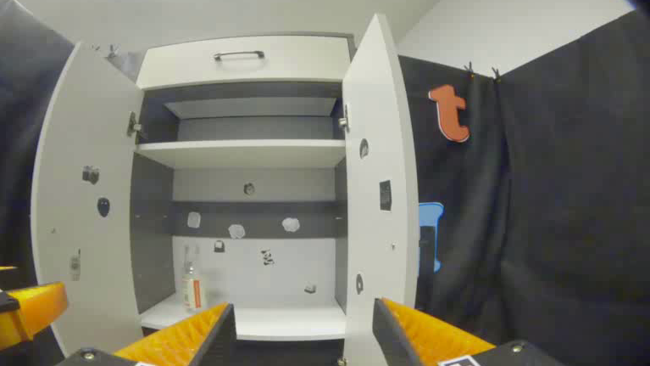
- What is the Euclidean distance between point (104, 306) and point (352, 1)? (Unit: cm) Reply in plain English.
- ~254.8 cm
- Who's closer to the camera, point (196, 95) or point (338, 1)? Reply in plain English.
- Should be point (196, 95).
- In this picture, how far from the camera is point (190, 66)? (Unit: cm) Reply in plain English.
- 52.2 cm, roughly.
